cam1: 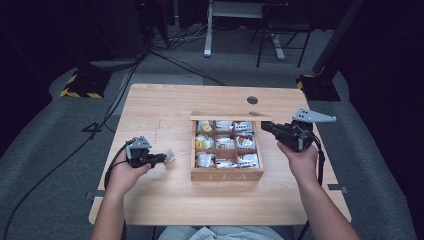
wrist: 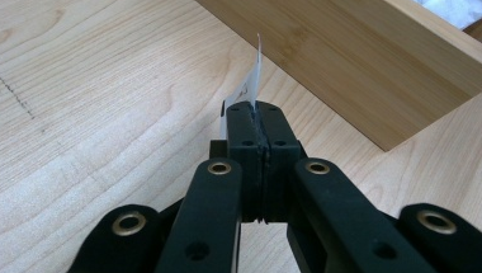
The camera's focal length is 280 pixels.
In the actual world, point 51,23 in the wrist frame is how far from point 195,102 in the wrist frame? 10.9 centimetres
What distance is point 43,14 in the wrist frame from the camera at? 17.4 centimetres
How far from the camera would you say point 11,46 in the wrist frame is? 15.8 centimetres
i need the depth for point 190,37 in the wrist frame 19.1 centimetres
